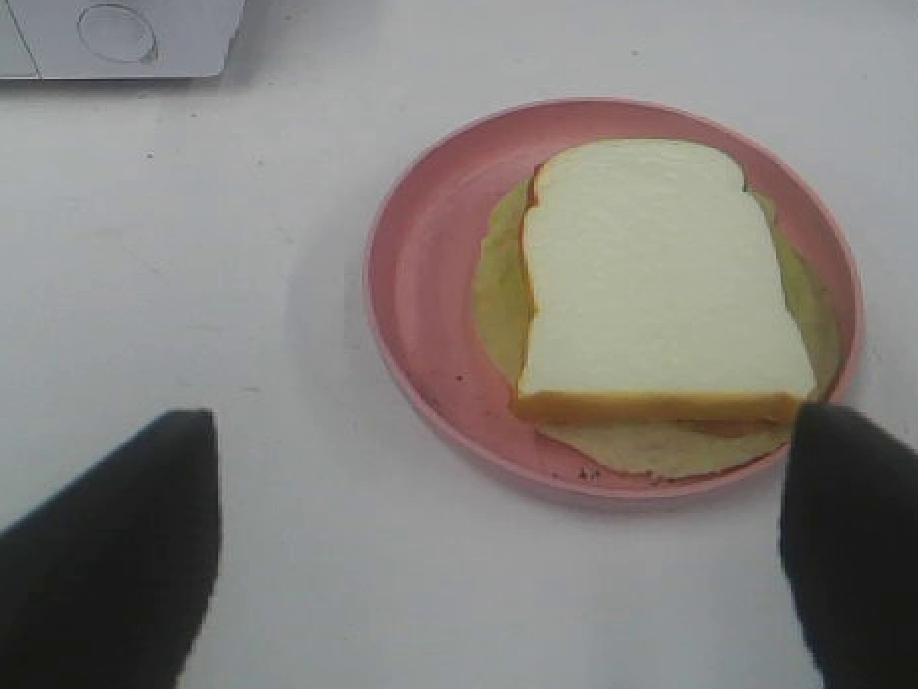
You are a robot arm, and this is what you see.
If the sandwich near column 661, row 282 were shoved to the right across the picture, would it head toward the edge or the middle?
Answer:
The edge.
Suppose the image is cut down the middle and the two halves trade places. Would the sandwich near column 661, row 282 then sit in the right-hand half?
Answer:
No.
